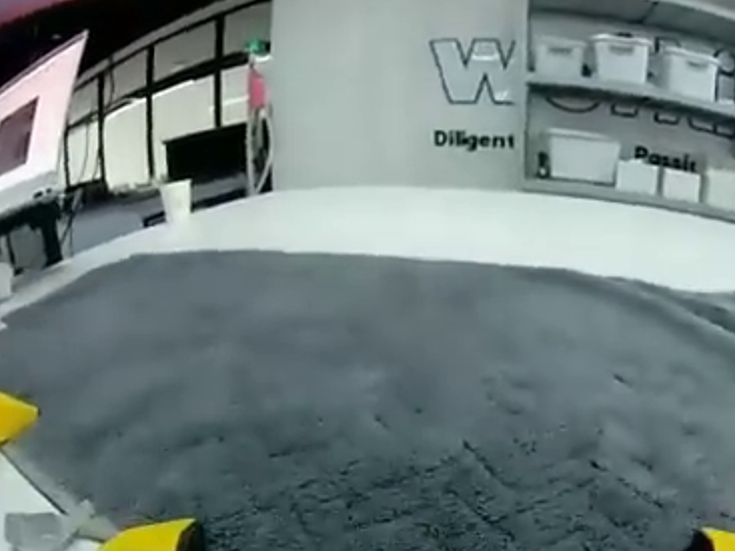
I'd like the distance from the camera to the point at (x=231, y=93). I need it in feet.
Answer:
12.1 feet.
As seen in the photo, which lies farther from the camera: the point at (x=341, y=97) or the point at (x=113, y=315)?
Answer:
The point at (x=341, y=97).
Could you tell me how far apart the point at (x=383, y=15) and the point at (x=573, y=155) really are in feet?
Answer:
5.3 feet.
